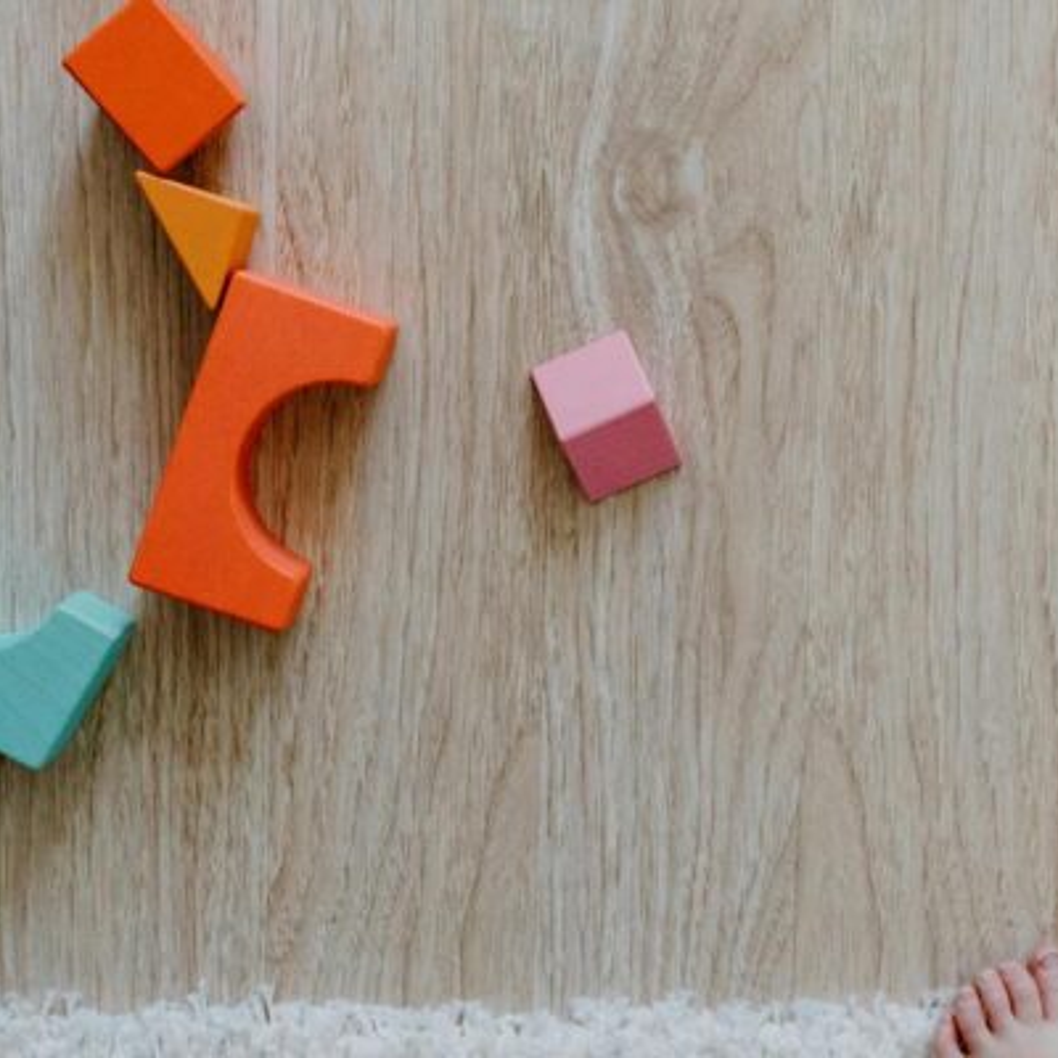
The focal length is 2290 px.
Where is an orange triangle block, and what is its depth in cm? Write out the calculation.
Pixel: (202, 231)
Edges: (149, 173), (236, 271)
Size in pixels = sqrt((236 - 149)^2 + (271 - 173)^2) = 131 px
Physical size: about 3.8 cm
Distance from the camera = focal length * physical size / size in pixels = 2290 * 3.8 / 131 = 66.4 cm
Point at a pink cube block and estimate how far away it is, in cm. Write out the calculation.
Pixel: (607, 416)
Edges: (575, 353), (638, 482)
Size in pixels = sqrt((638 - 575)^2 + (482 - 353)^2) = 144 px
Physical size: about 4.3 cm
Distance from the camera = focal length * physical size / size in pixels = 2290 * 4.3 / 144 = 68.4 cm
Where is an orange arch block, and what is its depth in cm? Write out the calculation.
Pixel: (220, 448)
Edges: (194, 604), (302, 292)
Size in pixels = sqrt((302 - 194)^2 + (604 - 292)^2) = 330 px
Physical size: about 9.7 cm
Distance from the camera = focal length * physical size / size in pixels = 2290 * 9.7 / 330 = 67.3 cm
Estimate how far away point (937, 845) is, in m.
0.708
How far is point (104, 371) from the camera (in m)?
0.691
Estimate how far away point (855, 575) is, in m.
0.701
